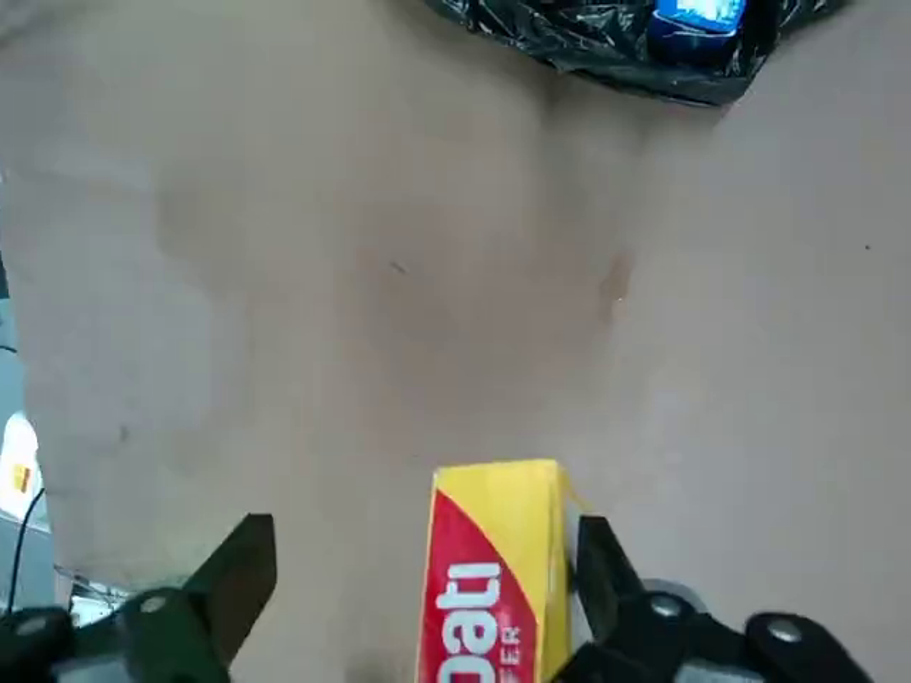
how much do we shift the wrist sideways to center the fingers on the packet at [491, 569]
Right by 0.7 inches.
